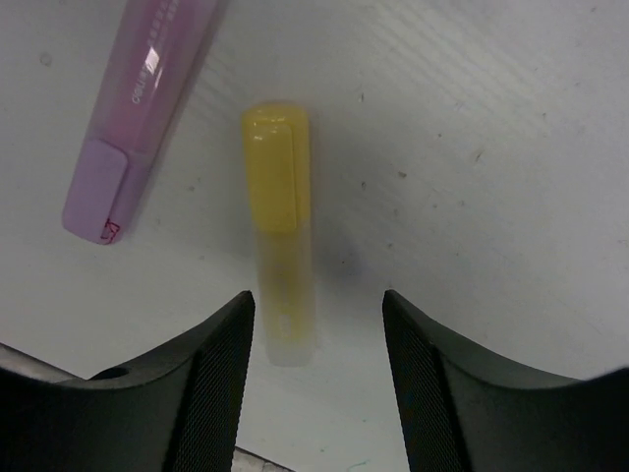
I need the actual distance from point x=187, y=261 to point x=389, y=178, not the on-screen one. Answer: I get 9.5cm.
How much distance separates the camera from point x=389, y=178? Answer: That's 15.2cm.
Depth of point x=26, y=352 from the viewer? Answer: I'd say 19.9cm.
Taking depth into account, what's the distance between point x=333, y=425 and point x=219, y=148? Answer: My estimate is 16.7cm.
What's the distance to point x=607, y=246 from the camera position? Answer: It's 16.5cm away.
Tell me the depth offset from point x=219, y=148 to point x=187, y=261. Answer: Roughly 2.4cm farther from the camera.
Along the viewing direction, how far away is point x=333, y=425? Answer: Estimated at 22.3cm.
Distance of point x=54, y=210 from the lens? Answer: Roughly 16.1cm from the viewpoint.
